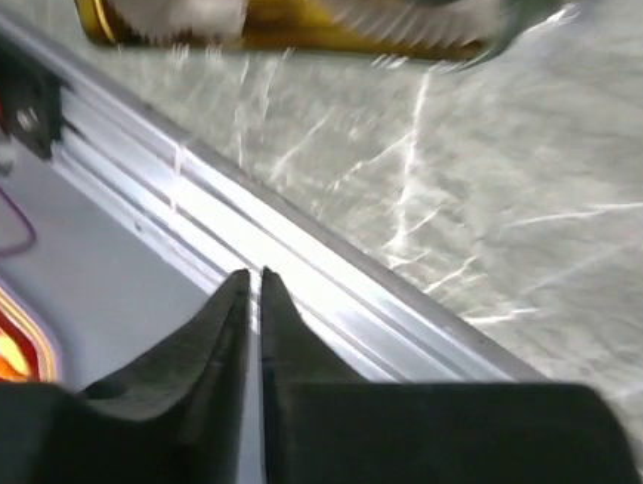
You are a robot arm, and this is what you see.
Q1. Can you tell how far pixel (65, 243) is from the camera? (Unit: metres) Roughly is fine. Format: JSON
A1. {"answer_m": 0.44}

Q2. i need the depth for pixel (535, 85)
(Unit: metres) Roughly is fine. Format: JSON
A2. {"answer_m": 0.19}

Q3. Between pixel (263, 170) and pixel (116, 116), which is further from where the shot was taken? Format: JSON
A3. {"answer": "pixel (116, 116)"}

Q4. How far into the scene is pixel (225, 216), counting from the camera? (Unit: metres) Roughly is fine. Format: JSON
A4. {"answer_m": 0.31}

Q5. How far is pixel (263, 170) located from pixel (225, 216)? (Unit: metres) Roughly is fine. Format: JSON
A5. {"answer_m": 0.05}

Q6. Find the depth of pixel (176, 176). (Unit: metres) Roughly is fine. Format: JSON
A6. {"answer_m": 0.32}

